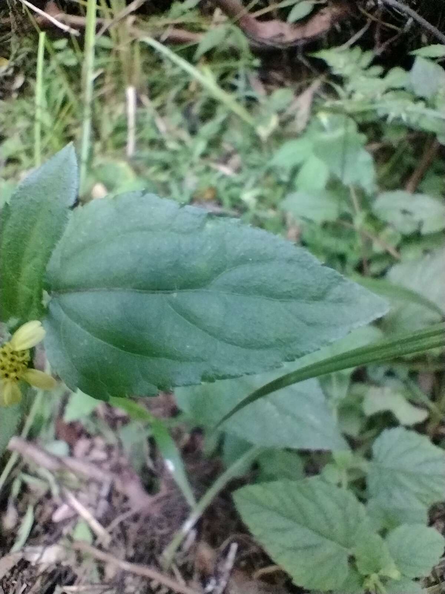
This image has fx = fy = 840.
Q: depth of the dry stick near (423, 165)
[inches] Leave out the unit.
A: 22
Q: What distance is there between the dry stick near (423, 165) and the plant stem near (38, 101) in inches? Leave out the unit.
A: 10
